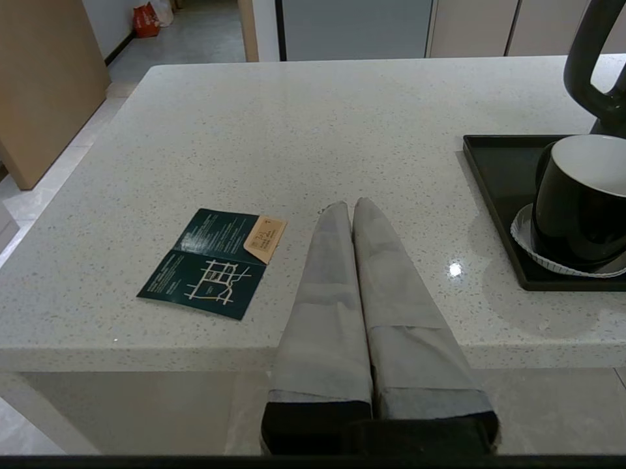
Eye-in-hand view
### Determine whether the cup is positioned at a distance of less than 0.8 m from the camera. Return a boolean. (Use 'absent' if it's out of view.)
True

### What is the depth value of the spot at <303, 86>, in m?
0.678 m

